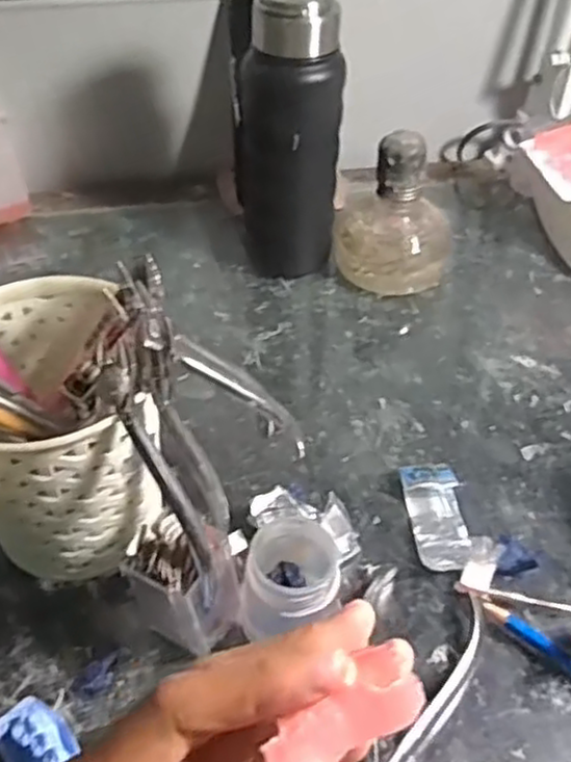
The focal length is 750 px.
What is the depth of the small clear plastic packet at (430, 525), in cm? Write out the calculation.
Edges: (425, 465), (448, 572)
Actual span: about 5.5 cm
Apparent span = sqrt((448 - 425)^2 + (572 - 465)^2) = 109 px
Distance from the camera = focal length * actual span / apparent span = 750 * 5.5 / 109 = 37.8 cm
